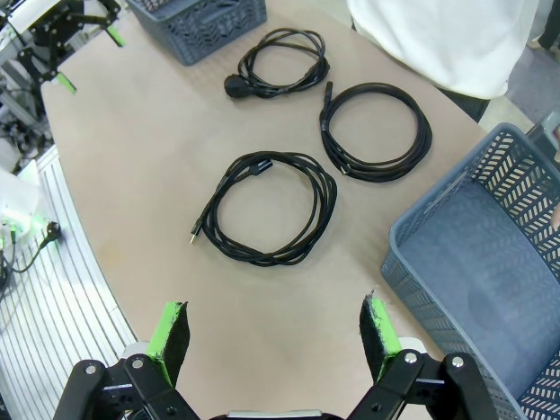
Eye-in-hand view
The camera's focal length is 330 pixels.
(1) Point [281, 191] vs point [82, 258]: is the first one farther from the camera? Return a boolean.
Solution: False
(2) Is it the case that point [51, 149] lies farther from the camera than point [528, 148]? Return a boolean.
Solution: True
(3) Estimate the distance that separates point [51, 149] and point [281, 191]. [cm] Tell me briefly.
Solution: Approximately 73.0 centimeters.
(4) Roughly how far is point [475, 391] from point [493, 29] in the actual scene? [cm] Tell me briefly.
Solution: Straight line: 47.2 centimeters.
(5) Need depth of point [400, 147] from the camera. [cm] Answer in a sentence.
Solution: Point [400, 147] sits about 44.6 centimeters away.
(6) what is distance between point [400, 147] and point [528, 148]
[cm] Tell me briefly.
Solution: Around 19.2 centimeters, point to point.
